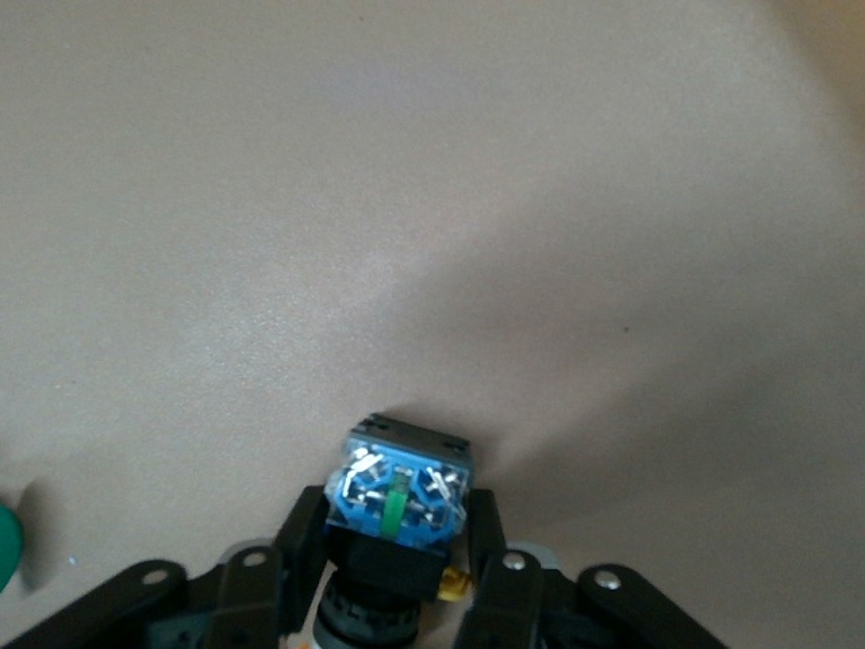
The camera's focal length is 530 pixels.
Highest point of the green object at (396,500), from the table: 3.0 centimeters
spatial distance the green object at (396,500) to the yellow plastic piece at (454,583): 3.3 centimeters
